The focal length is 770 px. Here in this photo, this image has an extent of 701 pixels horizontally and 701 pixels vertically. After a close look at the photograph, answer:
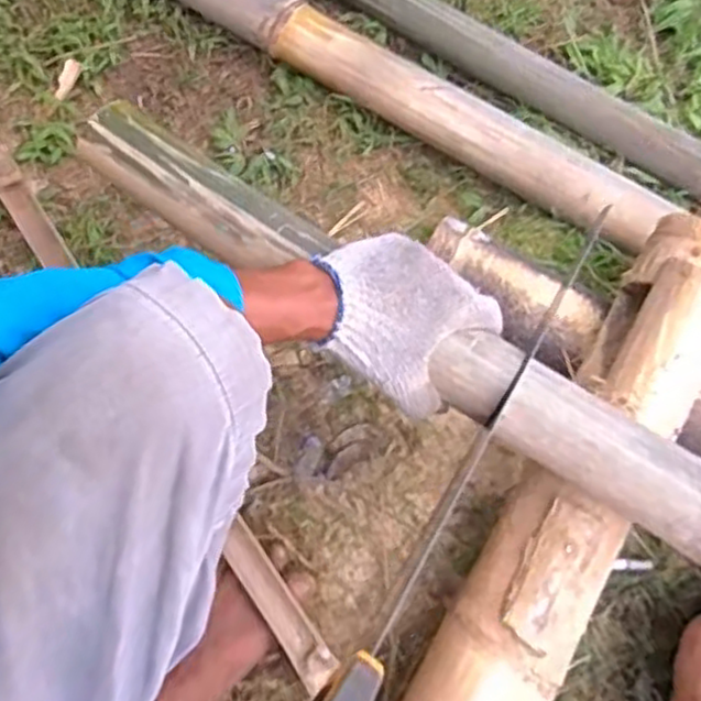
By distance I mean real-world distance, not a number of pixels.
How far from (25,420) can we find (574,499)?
418 mm

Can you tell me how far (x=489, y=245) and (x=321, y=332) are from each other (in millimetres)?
284

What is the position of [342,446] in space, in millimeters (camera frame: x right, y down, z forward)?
(-8, 85, 785)

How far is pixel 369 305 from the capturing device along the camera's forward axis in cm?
54.4

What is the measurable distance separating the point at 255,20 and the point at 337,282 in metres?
0.51

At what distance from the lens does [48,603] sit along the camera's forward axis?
0.38 meters

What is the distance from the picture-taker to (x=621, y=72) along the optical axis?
90.7 centimetres

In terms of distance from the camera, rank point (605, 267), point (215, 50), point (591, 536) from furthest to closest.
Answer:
1. point (215, 50)
2. point (605, 267)
3. point (591, 536)

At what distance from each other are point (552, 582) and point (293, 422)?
0.981 feet

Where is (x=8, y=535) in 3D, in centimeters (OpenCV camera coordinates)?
(-15.5, 7.9, 36.9)

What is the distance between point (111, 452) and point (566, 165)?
23.96 inches

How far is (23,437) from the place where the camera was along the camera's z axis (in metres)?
0.36

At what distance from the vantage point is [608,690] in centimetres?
73.1

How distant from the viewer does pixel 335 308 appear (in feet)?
1.76

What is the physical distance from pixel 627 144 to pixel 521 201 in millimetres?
148

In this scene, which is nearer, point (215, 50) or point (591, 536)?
point (591, 536)

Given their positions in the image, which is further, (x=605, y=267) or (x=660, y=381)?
(x=605, y=267)

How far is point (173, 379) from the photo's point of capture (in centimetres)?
35.5

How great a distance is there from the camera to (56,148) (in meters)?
0.90

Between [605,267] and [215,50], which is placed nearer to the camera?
[605,267]

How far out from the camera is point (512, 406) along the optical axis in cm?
58.3

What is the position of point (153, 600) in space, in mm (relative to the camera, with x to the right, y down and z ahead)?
(-93, 111, 389)

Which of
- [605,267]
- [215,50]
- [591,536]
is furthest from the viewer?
[215,50]
